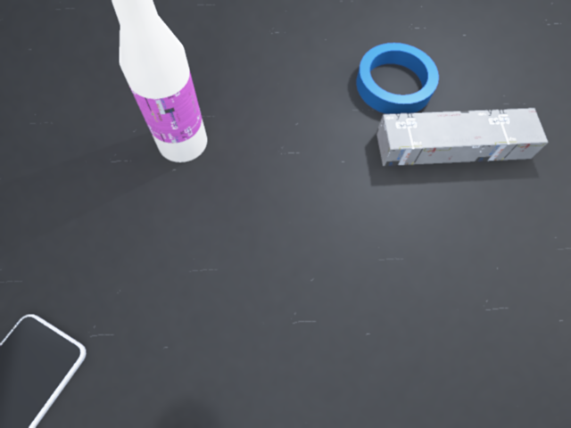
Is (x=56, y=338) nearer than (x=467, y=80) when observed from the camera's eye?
Yes

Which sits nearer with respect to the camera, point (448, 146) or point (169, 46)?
point (169, 46)

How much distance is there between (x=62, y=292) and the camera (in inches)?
16.88

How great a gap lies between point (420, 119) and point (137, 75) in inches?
12.42

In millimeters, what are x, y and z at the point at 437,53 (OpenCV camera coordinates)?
(215, -227, 580)

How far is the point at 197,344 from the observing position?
1.347 feet

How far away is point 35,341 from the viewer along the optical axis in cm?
40.0

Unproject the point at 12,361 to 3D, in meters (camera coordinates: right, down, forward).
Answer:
(-0.260, 0.141, 0.393)

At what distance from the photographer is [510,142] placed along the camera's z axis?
476mm

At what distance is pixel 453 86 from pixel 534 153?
0.451 feet

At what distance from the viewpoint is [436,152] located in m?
0.480

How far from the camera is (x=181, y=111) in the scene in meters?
0.421

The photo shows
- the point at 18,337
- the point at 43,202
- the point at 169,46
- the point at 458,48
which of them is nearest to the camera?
the point at 169,46

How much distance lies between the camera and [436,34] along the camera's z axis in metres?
0.595

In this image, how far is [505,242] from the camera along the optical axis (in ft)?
1.522

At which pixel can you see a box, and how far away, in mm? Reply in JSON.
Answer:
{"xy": [459, 136], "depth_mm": 477}

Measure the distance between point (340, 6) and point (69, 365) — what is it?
22.92 inches

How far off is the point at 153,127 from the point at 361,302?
289 mm
